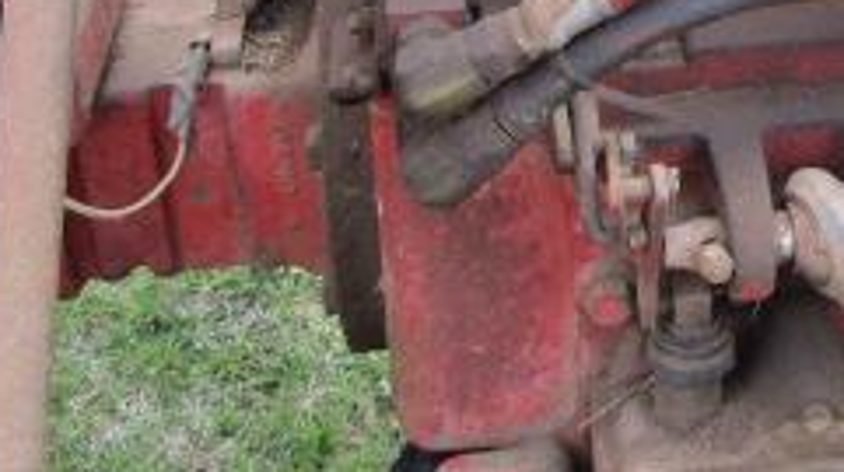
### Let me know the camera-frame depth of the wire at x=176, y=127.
1.37 metres

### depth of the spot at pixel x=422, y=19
1.21 metres

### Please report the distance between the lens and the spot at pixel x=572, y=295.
1.33 metres

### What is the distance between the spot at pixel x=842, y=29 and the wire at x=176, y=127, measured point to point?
0.36 metres

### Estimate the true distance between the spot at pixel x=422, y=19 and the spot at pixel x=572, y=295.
0.20 metres

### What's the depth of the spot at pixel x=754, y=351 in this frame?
1.31 metres

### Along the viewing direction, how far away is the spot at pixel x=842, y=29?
1.34 metres

